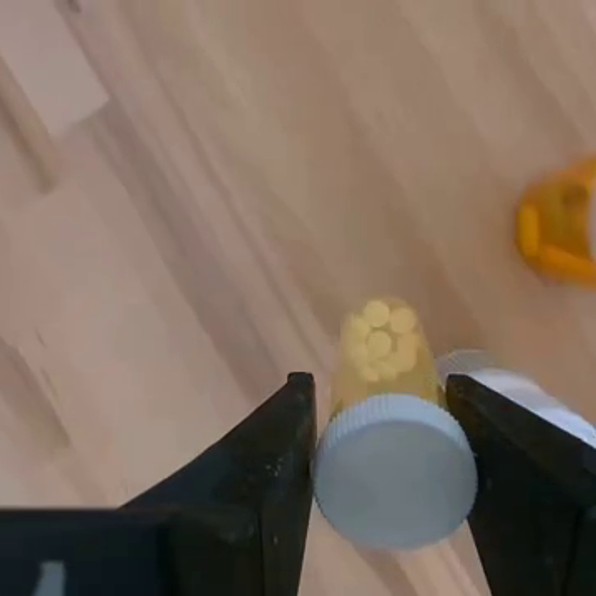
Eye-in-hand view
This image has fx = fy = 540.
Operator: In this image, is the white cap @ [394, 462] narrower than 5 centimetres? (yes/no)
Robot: yes
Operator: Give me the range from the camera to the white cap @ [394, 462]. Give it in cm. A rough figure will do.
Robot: Somewhere near 8 centimetres.
